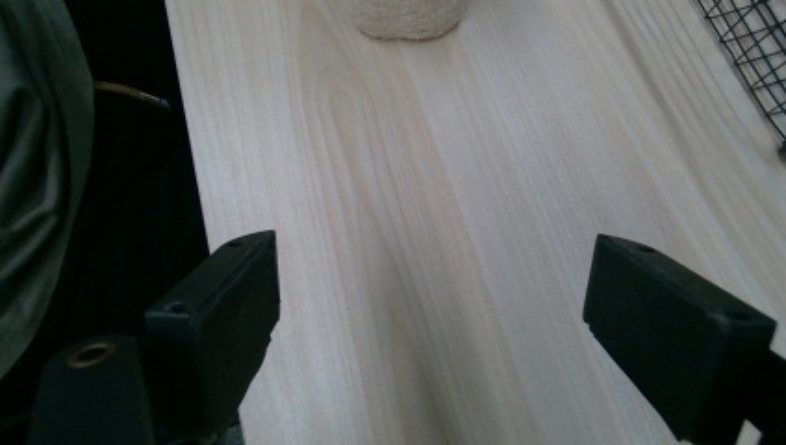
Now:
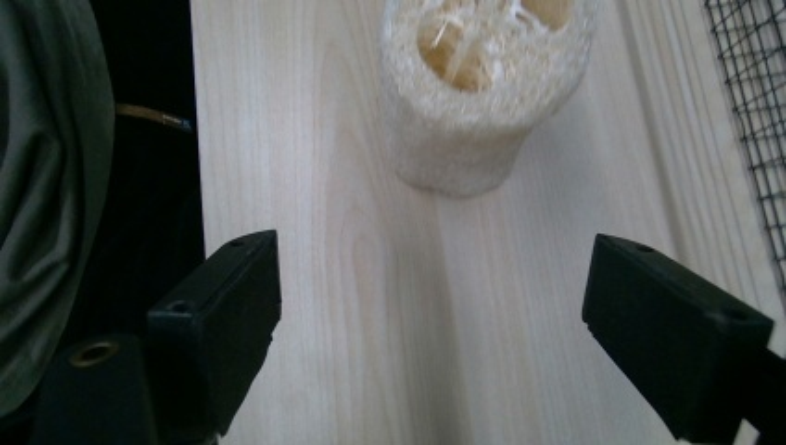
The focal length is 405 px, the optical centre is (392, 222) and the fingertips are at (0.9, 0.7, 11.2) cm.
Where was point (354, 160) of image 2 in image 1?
[320, 28]
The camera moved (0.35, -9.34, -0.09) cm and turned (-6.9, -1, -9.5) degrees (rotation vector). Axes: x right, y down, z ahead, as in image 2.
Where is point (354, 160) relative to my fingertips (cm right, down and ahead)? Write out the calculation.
In image 1: (320, 28)
Lens distortion: small
Without the rotation = (320, 28) rotated by (6.9, 1, 9.5) degrees = (362, -45)
Disparity in y = -45 - 160 = -205 px
Pixels from centre = -45 - 222 = -267 px
Depth = (focal length * move down - pixels from centre * move ahead) / disparity = (405 * (-9.34) - (-267) * (-0.09)) / (-205) = (-3782.7 - 24.03) / (-205) = -3806.73 / (-205) = 18.6 cm
Right of the camera = (x - centre x) * depth / focal length = (354 - 392) * 18.6 / 405 = -1.7 cm
Down from the camera = (y - centre y) * depth / focal length = (160 - 222) * 18.6 / 405 = -2.8 cm
From the fingertips = (right, down, depth) - fingertips = (-1.7, -2.8, 18.6) - (0.9, 0.7, 11.2) = (-2.6, -3.5, 7.4) cm
Between the fingers? no
